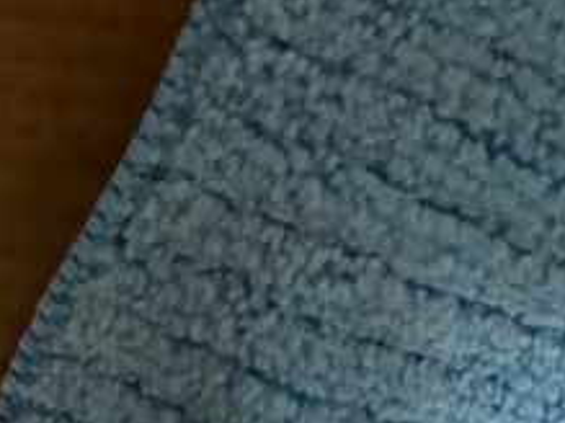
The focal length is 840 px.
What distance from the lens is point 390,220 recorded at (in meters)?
0.090

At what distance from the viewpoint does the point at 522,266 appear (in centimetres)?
9.5

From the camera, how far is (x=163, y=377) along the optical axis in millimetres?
89

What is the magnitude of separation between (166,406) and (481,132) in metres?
0.043

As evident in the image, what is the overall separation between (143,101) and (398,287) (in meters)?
0.033

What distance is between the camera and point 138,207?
84 millimetres

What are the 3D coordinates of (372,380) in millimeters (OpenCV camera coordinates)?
(9, 18, 95)

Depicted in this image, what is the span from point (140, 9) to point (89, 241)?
2.4 cm

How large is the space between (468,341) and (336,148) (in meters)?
0.026

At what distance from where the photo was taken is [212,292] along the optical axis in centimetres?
8.8

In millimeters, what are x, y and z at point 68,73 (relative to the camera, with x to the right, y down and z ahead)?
(-21, -14, 82)

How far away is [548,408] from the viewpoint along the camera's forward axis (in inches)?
3.94

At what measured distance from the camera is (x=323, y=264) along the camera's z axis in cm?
9.0

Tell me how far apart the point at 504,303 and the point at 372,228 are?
0.056 feet

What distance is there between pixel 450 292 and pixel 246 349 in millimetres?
22

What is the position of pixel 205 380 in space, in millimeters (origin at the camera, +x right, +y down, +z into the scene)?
(-8, 18, 90)

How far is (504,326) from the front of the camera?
0.316 ft

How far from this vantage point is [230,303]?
0.088 metres
